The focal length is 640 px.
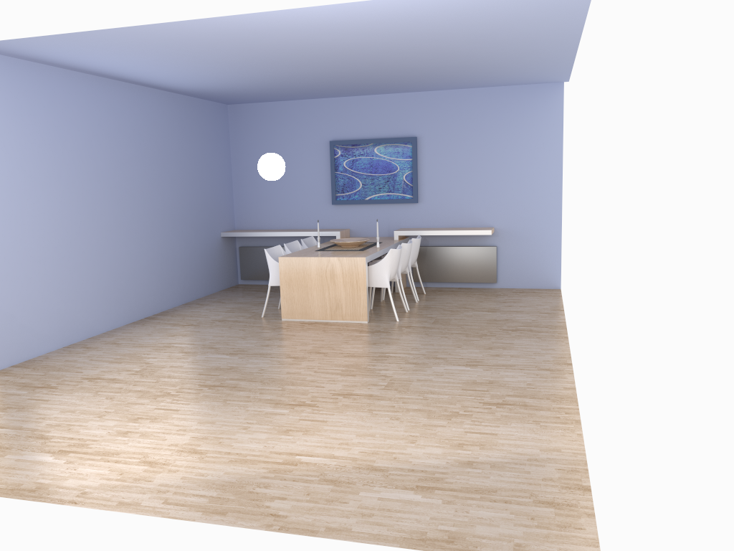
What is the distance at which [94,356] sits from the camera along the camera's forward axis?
5.85 meters

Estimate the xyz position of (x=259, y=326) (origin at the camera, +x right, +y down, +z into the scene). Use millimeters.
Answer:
(-1166, 554, 6872)

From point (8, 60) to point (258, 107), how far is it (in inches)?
161

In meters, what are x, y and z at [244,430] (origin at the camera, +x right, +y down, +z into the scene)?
(-0.77, 0.98, 3.99)

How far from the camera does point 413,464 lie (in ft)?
11.3

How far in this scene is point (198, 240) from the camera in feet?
28.4

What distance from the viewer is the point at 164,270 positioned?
7898 mm

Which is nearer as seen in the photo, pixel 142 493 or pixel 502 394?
pixel 142 493

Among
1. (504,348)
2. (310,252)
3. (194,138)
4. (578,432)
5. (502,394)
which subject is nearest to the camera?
(578,432)

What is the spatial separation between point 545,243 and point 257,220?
4.20 m

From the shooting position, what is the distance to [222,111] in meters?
9.28

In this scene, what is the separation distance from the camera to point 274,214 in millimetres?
9499

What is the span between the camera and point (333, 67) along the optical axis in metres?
6.62

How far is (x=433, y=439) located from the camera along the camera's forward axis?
149 inches

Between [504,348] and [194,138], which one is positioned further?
[194,138]

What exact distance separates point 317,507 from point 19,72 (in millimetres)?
4883

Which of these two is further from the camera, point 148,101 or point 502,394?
point 148,101

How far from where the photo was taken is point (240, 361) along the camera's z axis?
18.2 feet

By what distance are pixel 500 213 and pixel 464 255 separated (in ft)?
2.45

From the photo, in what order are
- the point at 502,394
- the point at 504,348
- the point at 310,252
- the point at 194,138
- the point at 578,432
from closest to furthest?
the point at 578,432, the point at 502,394, the point at 504,348, the point at 310,252, the point at 194,138

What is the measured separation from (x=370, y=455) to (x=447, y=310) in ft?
13.1

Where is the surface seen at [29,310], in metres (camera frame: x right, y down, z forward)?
(-3.09, 0.32, 5.82)

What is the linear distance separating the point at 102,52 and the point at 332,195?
4130mm
